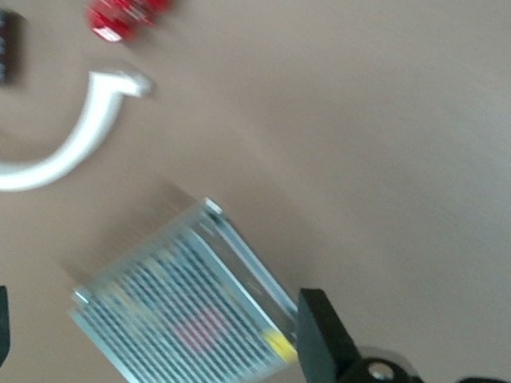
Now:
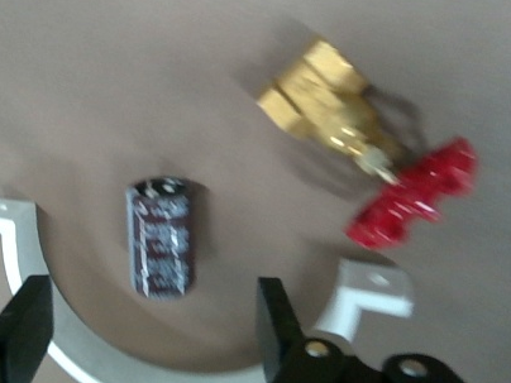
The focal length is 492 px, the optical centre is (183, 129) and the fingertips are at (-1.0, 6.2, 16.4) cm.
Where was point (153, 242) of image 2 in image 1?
out of view
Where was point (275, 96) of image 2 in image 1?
out of view
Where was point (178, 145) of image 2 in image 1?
out of view
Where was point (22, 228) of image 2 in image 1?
out of view
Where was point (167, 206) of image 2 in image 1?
out of view
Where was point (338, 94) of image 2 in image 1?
out of view
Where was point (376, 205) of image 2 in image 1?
[99, 2]
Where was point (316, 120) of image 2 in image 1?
out of view
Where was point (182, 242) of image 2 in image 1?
out of view
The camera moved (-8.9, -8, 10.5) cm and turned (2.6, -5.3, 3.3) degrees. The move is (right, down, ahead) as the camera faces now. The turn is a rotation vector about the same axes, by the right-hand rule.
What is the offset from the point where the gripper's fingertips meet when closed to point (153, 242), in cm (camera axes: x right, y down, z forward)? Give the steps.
Match in image 1: out of view, so can't triangulate
Depth ≈ 20.6 cm
Right of the camera = (x − centre x) × depth ÷ focal length = (153 − 183) × 20.6 ÷ 492 = -1.3 cm
Down from the camera = (y − centre y) × depth ÷ focal length = (242 − 129) × 20.6 ÷ 492 = 4.7 cm
Offset = (right, down, depth) − fingertips = (-1.3, 4.7, 20.6) − (-1.0, 6.2, 16.4) = (-0.3, -1.5, 4.2) cm
Between the fingers? no
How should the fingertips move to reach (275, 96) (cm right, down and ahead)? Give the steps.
Match in image 1: out of view, so can't triangulate
Depth ≈ 18.5 cm
Right of the camera = (x − centre x) × depth ÷ focal length = (275 − 183) × 18.5 ÷ 492 = 3.5 cm
Down from the camera = (y − centre y) × depth ÷ focal length = (96 − 129) × 18.5 ÷ 492 = -1.2 cm
Offset = (right, down, depth) − fingertips = (3.5, -1.2, 18.5) − (-1.0, 6.2, 16.4) = (4.5, -7.4, 2.1) cm
Between the fingers? no
